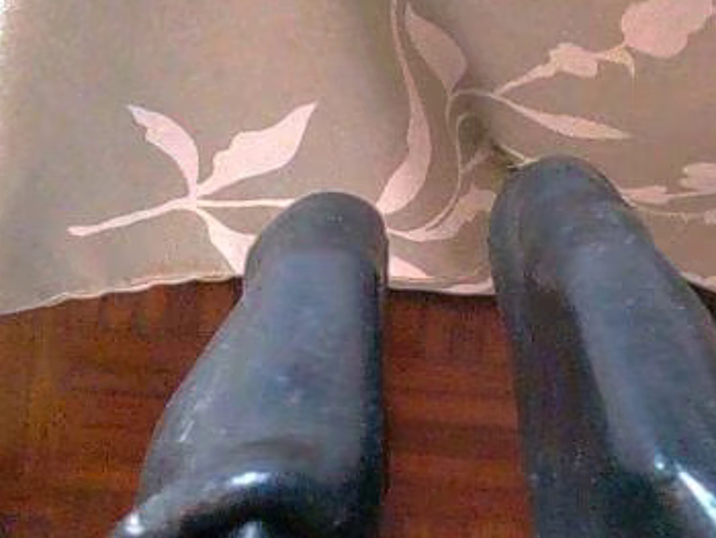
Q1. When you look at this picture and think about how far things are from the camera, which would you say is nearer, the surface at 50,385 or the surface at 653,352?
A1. The surface at 653,352

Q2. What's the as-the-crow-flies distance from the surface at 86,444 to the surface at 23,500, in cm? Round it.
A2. ~7 cm

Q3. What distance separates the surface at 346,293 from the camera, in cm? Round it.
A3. ~7 cm

